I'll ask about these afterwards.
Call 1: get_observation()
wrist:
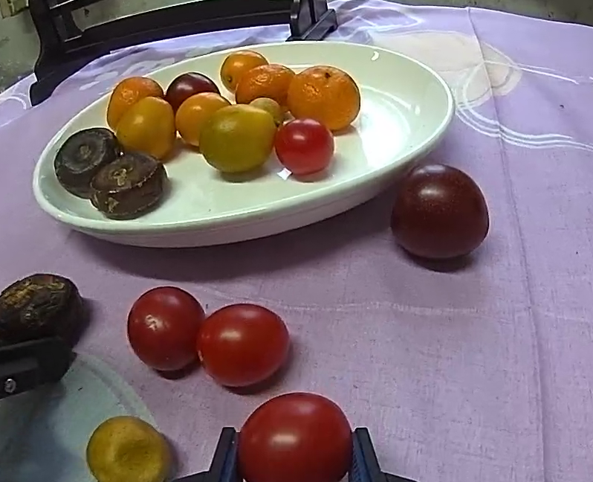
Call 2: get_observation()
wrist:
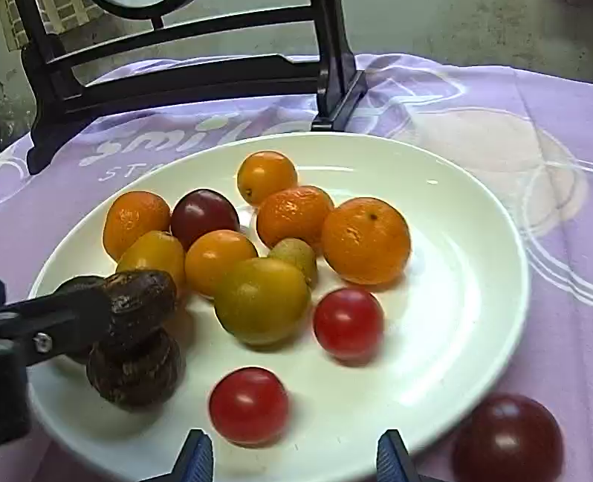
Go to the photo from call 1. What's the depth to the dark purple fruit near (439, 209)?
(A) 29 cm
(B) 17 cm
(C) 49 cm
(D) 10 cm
(B) 17 cm
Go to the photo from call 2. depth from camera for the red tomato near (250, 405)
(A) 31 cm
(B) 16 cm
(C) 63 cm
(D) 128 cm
(B) 16 cm
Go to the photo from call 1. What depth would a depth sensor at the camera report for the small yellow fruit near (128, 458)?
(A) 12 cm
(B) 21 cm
(A) 12 cm
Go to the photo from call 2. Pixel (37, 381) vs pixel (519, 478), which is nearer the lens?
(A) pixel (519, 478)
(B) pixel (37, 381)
(A) pixel (519, 478)
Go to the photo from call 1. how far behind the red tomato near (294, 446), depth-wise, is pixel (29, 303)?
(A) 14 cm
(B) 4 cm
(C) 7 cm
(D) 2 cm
(C) 7 cm
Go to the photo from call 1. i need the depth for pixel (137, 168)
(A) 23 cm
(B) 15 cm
(A) 23 cm
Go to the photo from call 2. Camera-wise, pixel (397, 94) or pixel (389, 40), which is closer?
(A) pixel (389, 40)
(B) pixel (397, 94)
(B) pixel (397, 94)
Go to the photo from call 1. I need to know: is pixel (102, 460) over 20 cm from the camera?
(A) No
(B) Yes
(A) No
